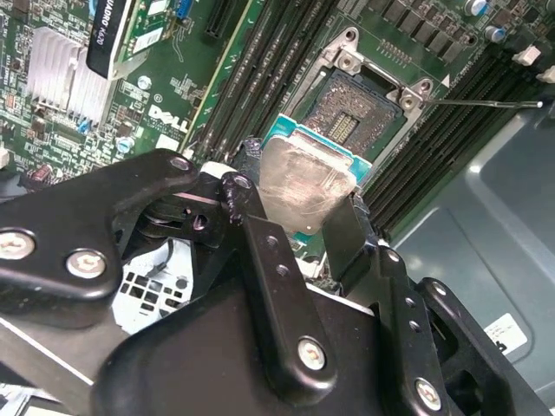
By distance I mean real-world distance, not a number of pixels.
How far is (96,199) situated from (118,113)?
0.17m

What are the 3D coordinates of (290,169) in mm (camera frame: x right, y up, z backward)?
(6, 15, -142)

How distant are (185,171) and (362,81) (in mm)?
143

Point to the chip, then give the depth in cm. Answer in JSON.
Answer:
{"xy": [303, 178], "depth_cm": 14.4}

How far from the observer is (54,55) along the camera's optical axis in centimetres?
19.1

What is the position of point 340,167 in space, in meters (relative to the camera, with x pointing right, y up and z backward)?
(0.026, 0.016, -0.142)

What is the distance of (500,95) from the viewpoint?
20.9 centimetres

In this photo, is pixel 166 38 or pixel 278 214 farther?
pixel 166 38

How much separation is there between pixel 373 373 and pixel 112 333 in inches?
2.12

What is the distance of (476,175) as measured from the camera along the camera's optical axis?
0.23 metres

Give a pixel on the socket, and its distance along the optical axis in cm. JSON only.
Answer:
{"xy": [351, 113], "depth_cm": 21.5}

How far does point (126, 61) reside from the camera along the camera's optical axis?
15.0cm

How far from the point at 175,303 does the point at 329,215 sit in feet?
0.69

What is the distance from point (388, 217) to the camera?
0.856 feet

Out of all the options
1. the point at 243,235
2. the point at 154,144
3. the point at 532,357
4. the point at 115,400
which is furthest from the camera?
the point at 154,144

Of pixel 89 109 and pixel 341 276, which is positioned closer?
pixel 341 276

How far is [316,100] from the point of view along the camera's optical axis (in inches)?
8.30

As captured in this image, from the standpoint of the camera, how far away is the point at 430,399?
66 millimetres

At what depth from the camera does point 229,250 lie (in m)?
0.09
